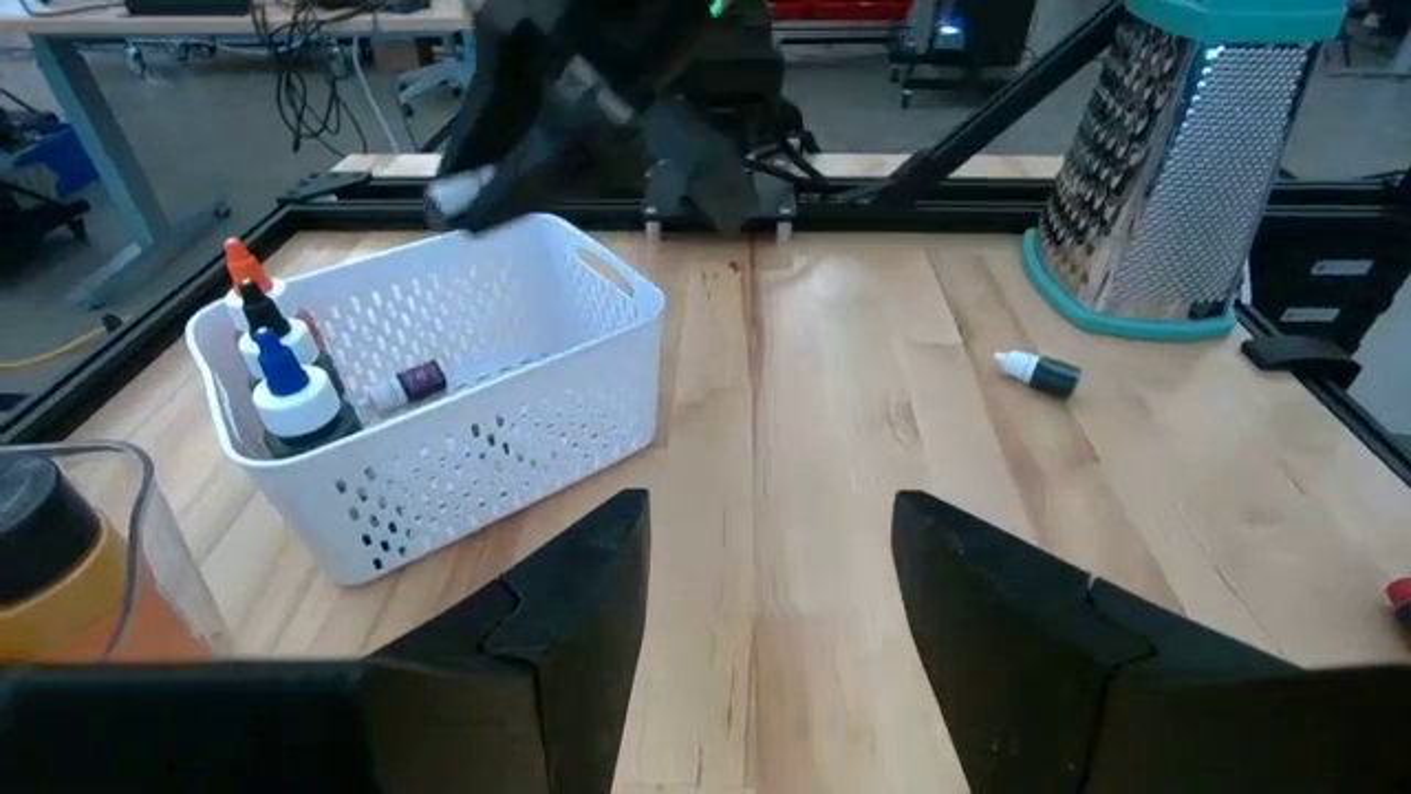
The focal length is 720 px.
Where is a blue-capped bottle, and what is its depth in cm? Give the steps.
Pixel: (305, 415)
Edges: (285, 348), (318, 446)
Span in pixels = sqrt((318 - 285)**2 + (446 - 348)**2) = 103 px
Physical span ~ 3.9 cm
Depth = focal length * physical span / span in pixels = 720 * 3.9 / 103 = 27.3 cm
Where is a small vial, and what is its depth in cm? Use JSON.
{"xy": [1050, 376], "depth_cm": 41.4}
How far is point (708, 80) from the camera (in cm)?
50.2
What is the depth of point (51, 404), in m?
0.395
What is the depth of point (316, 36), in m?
1.745
